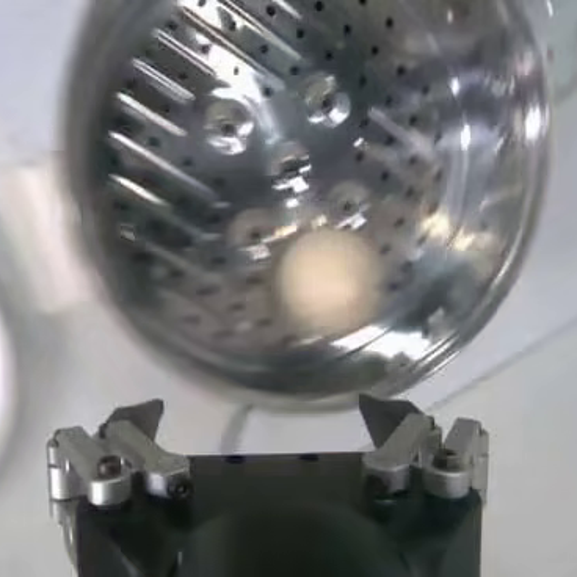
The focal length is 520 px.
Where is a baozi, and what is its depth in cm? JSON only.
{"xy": [326, 272], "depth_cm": 34.7}
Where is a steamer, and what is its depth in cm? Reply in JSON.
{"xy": [217, 251], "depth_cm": 35.8}
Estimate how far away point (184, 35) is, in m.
0.330
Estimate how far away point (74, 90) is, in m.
0.255
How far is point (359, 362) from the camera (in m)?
0.337
